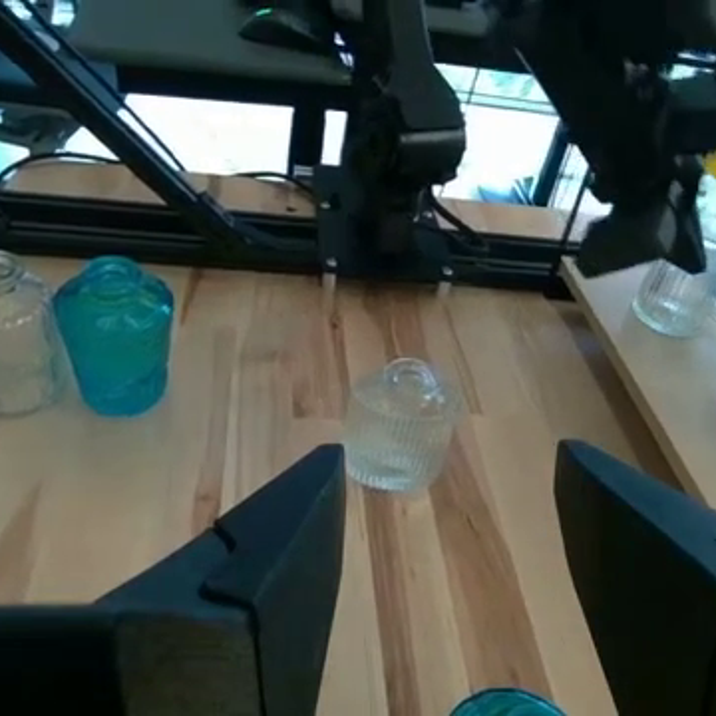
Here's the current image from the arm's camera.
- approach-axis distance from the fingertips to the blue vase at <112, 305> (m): 0.273
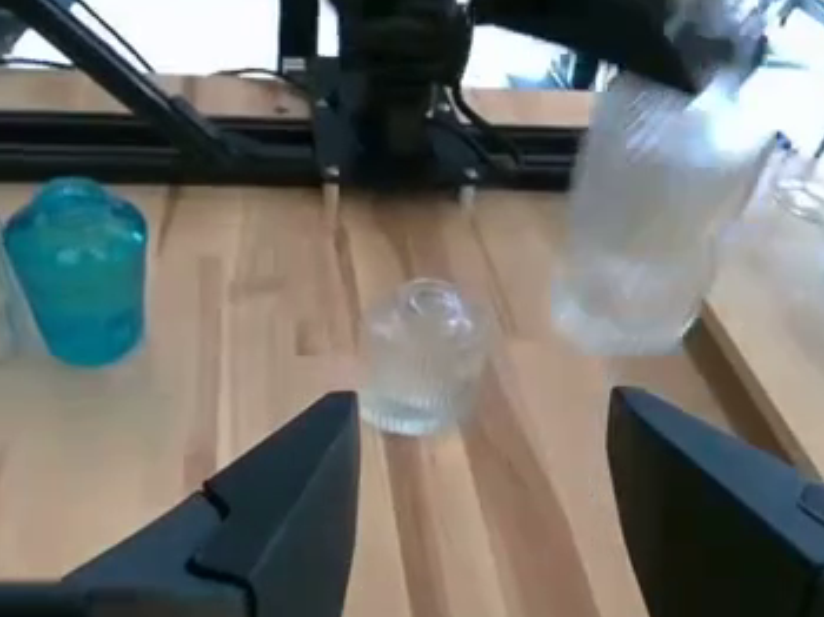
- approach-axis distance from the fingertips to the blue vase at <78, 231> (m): 0.273
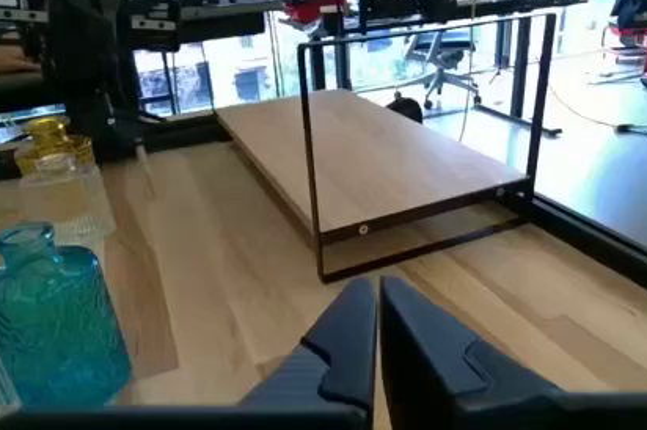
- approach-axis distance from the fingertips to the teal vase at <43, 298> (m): 0.134
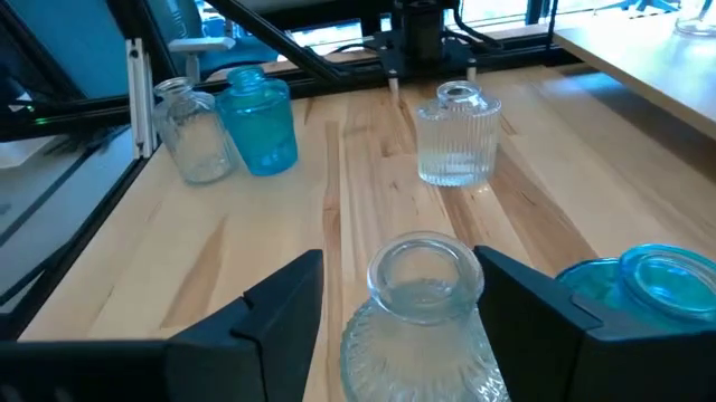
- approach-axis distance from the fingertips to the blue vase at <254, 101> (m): 0.242
